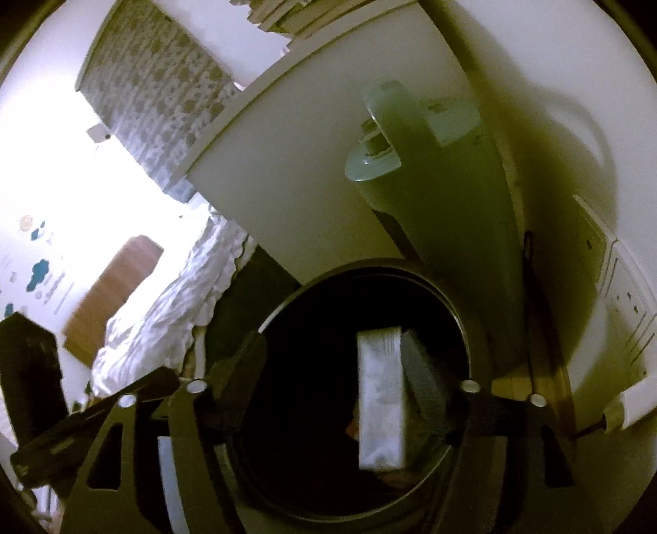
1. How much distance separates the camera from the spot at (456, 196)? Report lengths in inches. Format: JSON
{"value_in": 8.4}
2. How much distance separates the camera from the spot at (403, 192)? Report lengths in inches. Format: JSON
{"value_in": 8.8}
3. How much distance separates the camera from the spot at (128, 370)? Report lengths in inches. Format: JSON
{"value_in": 37.0}
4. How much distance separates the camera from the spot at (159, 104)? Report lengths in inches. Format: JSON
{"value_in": 50.8}
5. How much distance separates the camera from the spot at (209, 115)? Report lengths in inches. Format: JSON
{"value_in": 54.7}
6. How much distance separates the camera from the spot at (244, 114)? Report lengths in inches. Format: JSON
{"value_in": 14.3}
